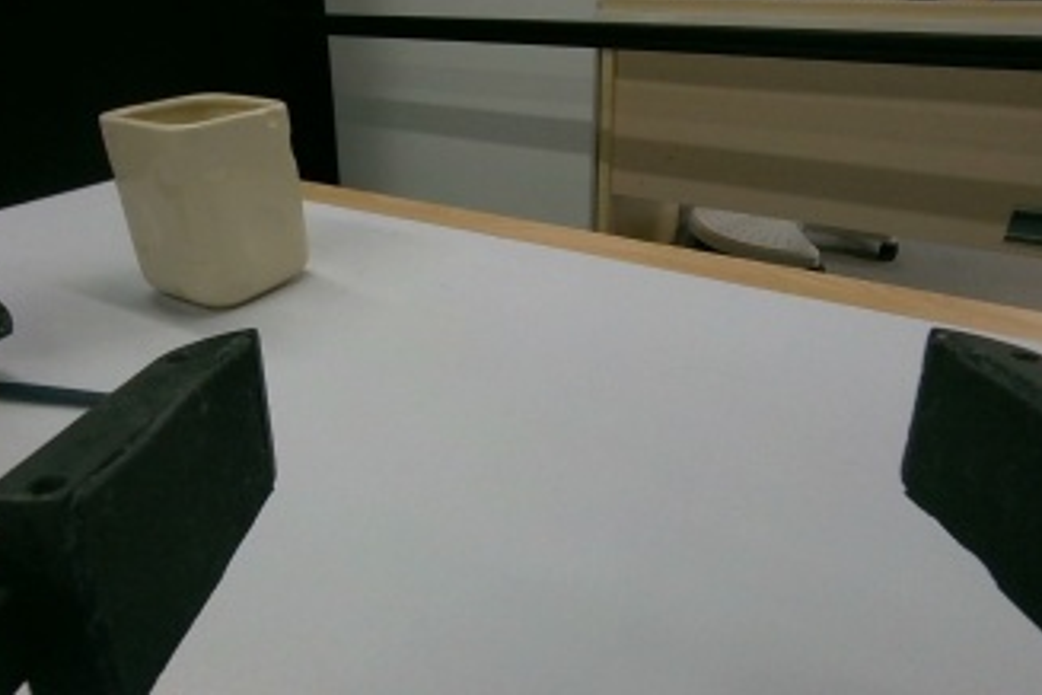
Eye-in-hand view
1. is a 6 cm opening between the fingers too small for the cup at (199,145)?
Yes.
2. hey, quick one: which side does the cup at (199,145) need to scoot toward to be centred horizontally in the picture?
right
